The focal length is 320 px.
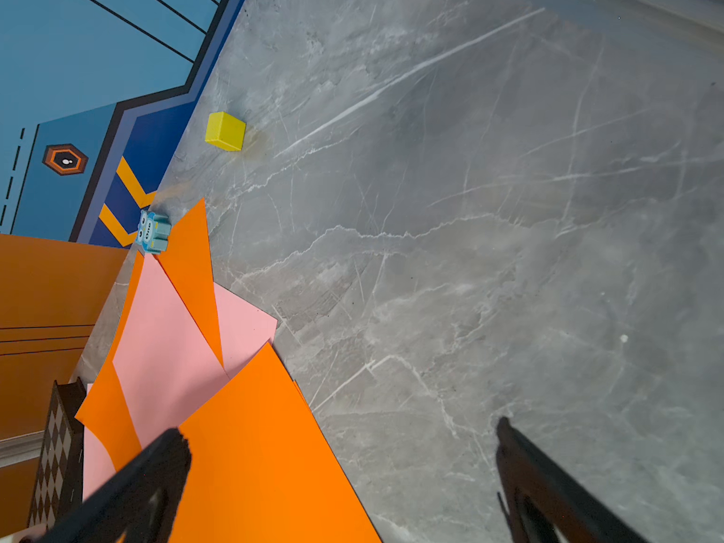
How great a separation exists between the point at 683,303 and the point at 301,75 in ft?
1.051

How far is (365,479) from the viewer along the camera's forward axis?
9.14 inches

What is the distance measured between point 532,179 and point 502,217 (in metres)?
0.024

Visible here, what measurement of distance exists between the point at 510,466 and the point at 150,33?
0.515 meters

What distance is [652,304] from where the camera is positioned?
0.513 feet

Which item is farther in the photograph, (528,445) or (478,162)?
(478,162)

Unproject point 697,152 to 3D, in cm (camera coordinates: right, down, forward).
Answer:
(15.0, -5.0, 15.2)

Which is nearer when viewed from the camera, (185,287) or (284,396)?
(284,396)

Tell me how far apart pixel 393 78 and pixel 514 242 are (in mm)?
150

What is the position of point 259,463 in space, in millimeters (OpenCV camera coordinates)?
(-98, 168, 295)

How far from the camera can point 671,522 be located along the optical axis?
14.8 centimetres

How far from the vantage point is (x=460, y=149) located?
212 mm

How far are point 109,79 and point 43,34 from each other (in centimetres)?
6.5

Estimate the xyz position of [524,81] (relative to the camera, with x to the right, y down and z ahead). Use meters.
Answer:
(0.096, -0.106, 0.194)

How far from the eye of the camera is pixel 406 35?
0.794 feet

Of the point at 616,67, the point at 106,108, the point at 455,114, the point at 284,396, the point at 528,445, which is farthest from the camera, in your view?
the point at 106,108

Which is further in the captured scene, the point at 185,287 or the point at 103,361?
the point at 103,361

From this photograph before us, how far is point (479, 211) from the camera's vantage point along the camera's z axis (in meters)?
0.202

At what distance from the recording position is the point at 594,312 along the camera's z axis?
167 millimetres

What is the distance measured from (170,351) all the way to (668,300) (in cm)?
48.0

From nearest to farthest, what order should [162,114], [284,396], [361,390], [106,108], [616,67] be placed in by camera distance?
[616,67], [361,390], [284,396], [106,108], [162,114]

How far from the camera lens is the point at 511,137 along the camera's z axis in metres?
0.195

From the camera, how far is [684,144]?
15.5 cm
